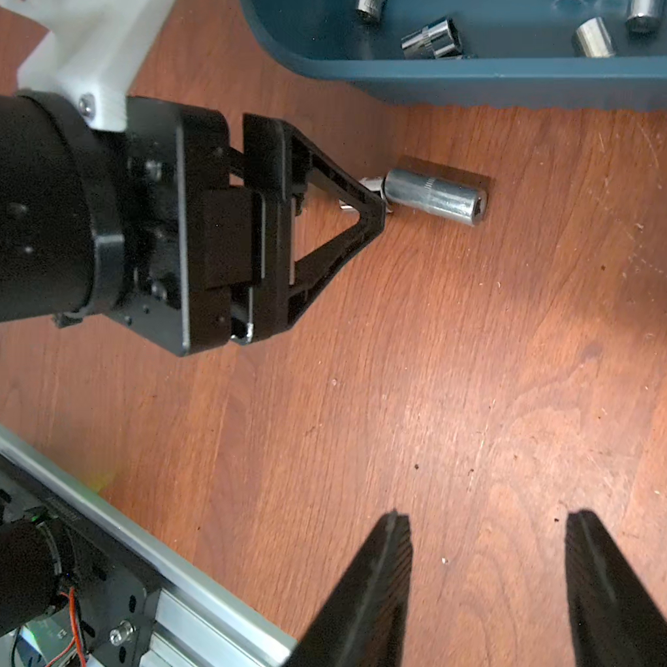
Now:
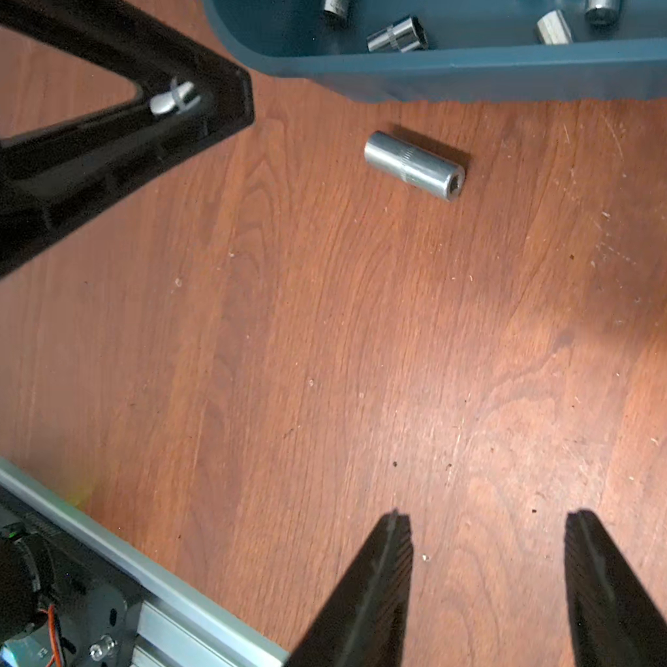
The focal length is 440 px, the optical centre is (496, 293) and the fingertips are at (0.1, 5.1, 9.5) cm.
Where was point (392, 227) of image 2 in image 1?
[420, 230]
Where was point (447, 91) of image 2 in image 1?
[482, 97]
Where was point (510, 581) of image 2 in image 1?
[529, 588]
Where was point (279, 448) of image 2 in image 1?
[300, 445]
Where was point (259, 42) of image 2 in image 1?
[292, 39]
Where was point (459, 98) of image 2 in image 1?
[492, 103]
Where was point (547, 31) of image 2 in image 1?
[587, 38]
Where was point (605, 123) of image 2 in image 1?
[641, 133]
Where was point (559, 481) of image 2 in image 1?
[583, 492]
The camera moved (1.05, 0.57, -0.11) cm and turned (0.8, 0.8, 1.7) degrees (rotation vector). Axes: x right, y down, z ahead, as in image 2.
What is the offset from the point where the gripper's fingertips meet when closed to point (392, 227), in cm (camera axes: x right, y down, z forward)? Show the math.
Same point in image 1: (420, 230)
Lens distortion: small
Without the rotation = (420, 230) rotated by (-0.8, -0.8, -1.7) degrees = (412, 238)
Disparity in x = 412 − 392 = 20 px
Pixels from centre = 412 − 496 = -84 px
Depth = (focal length × move right − pixels from centre × move ahead) ÷ disparity = (440 × 1.05 − (-84) × (-0.11)) ÷ 20 = (462 − 9.24) ÷ 20 = 452.76 ÷ 20 = 22.6 cm
Right of the camera ≈ -5.3 cm
Down from the camera ≈ -3.1 cm
From the fingertips = (right, down, depth) − fingertips = (-5.3, -3.1, 22.6) − (0.1, 5.1, 9.5) = (-5.4, -8.2, 13.1) cm
Is that point where the fingertips would close? no
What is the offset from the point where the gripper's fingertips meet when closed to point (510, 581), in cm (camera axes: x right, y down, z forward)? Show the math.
Same point in image 1: (529, 588)
Lens distortion: small
Without the rotation = (529, 588) rotated by (-0.8, -0.8, -1.7) degrees = (532, 596)
Disparity in x = 532 − 510 = 22 px
Pixels from centre = 532 − 496 = 36 px
Depth = (focal length × move right − pixels from centre × move ahead) ÷ disparity = (440 × 1.05 − 36 × (-0.11)) ÷ 22 = (462 − (-3.96)) ÷ 22 = 465.96 ÷ 22 = 21.2 cm
Right of the camera ≈ 0.7 cm
Down from the camera ≈ 13.0 cm
From the fingertips = (right, down, depth) − fingertips = (0.7, 13.0, 21.2) − (0.1, 5.1, 9.5) = (0.6, 7.9, 11.7) cm
Is that point where the fingertips would close? no
